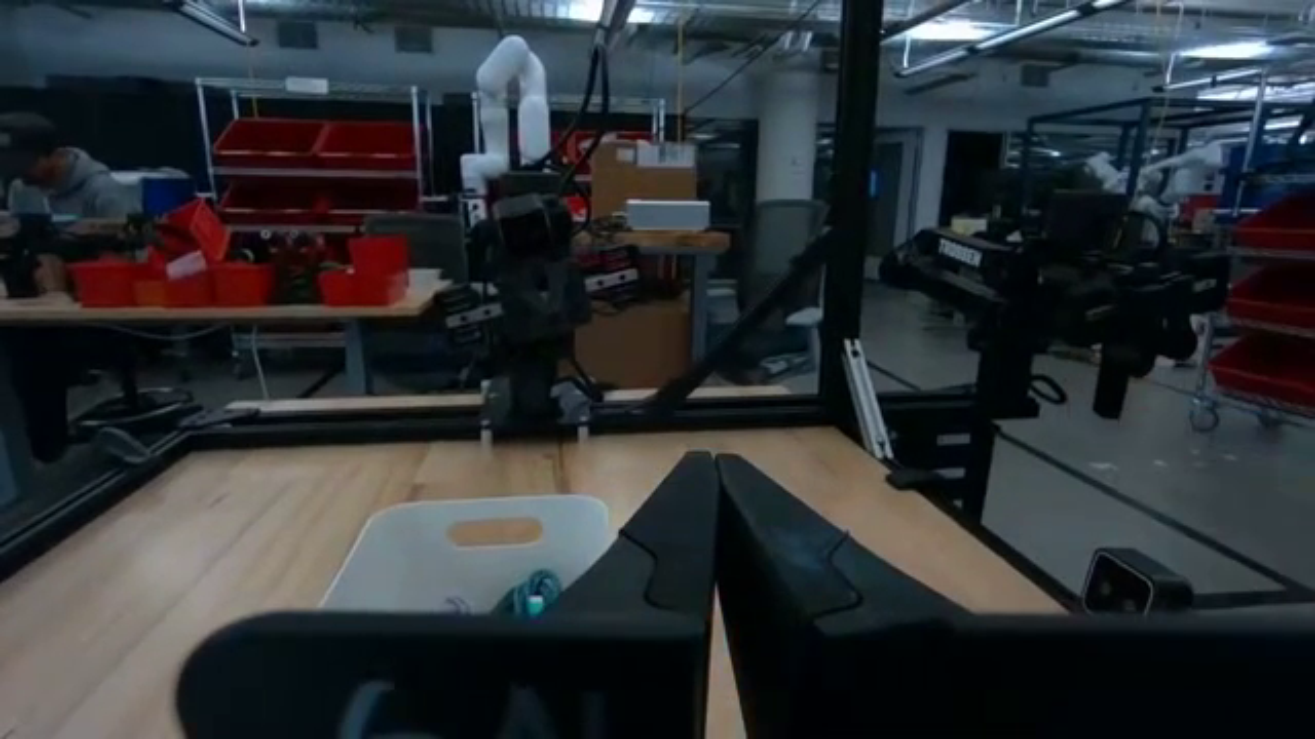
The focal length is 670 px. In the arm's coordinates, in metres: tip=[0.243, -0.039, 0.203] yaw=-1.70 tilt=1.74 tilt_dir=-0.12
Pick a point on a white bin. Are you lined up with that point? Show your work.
White bin: at (407, 571)
Going straight down, the gripper lands: below the picture
Gap right in the picture ≈ -0.157 m
Gap up in the picture ≈ 0.255 m
Picture right, in the arm's axes = (cos(yaw), sin(yaw)) = (cos(-1.70), sin(-1.70)) = (-0.129, -0.992)
Picture up, in the arm's axes = (-sin(yaw), cos(yaw)) = (0.992, -0.129)
Move = gap right × picture right + gap up × picture up = -0.157 × (-0.129, -0.992) + 0.255 × (0.992, -0.129) = (0.273, 0.123) m
Target = tip + move = (0.243, -0.039) + (0.273, 0.123) = (0.516, 0.084) m
Distance to move = √(0.273² + 0.123²) = 0.299 m
Lined up (within 0.02 m)? 0.299 ≥ 0.02, so no
